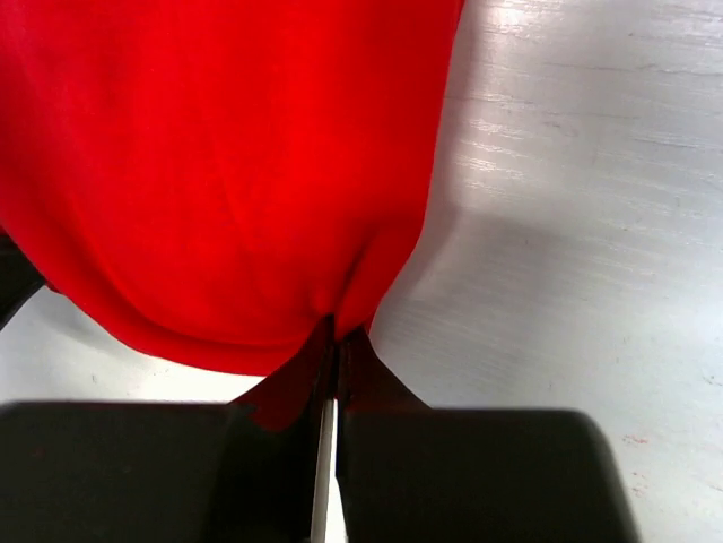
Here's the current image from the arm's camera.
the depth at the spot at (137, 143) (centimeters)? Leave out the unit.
13.4
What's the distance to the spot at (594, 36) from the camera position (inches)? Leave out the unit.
3.5
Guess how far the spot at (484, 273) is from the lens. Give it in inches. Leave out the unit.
4.9
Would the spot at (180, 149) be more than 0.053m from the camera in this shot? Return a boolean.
true
